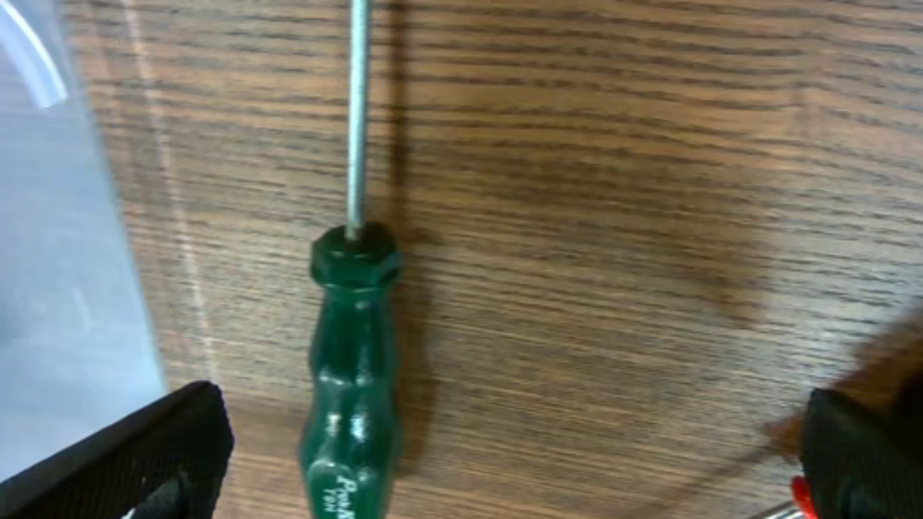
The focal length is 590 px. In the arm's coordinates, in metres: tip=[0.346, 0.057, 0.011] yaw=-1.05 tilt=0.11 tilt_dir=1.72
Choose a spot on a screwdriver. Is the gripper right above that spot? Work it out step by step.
Screwdriver: at (350, 439)
Spot straight below the gripper: (525, 326)
Gap right in the picture ≈ -0.032 m
Gap up in the picture ≈ -0.017 m
Picture right, in the arm's axes = (cos(yaw), sin(yaw)) = (cos(-1.05), sin(-1.05)) = (0.498, -0.867)
Picture up, in the arm's axes = (-sin(yaw), cos(yaw)) = (0.867, 0.498)
Move = gap right * picture right + gap up * picture up = -0.032 * (0.498, -0.867) + (-0.017) * (0.867, 0.498) = (-0.031, 0.019) m
New position = tip + move = (0.346, 0.057) + (-0.031, 0.019) = (0.315, 0.076) m
Distance to move = sqrt((-0.031)^2 + 0.019^2) = 0.036 m
Lined up (within 0.02 m)? 0.036 >= 0.02, so no
